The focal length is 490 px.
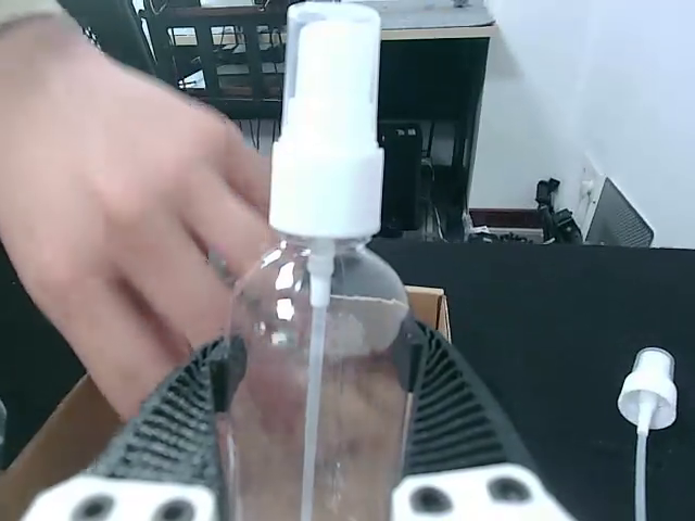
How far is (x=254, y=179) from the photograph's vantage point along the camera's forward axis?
18.2 centimetres

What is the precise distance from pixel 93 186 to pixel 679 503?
9.87 inches

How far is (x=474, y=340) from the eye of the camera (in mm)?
274

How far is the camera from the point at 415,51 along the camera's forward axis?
1.589 metres

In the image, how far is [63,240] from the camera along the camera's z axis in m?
0.157

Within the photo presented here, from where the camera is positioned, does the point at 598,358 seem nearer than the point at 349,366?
No

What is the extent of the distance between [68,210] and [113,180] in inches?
0.68

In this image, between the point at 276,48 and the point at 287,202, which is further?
the point at 276,48

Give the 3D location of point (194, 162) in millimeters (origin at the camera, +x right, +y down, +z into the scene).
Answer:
(-48, -31, 162)

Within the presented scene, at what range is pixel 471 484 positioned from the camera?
0.078m

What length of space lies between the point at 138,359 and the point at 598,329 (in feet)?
0.781

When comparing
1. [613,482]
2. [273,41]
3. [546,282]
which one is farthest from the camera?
[273,41]

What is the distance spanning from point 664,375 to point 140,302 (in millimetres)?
240

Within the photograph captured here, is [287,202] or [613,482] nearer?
[287,202]

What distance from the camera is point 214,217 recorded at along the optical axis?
0.163m

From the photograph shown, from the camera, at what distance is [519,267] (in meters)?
0.320

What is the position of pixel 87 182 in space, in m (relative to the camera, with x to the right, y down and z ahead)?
(-0.080, -0.023, 0.157)

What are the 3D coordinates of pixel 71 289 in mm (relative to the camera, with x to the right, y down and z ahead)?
(-85, 10, 156)

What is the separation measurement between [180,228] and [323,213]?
0.070 metres

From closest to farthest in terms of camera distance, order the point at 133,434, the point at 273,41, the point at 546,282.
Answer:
the point at 133,434 → the point at 546,282 → the point at 273,41

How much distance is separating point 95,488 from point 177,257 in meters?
0.090

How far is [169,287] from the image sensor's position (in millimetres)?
156

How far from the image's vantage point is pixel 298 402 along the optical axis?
11.2cm
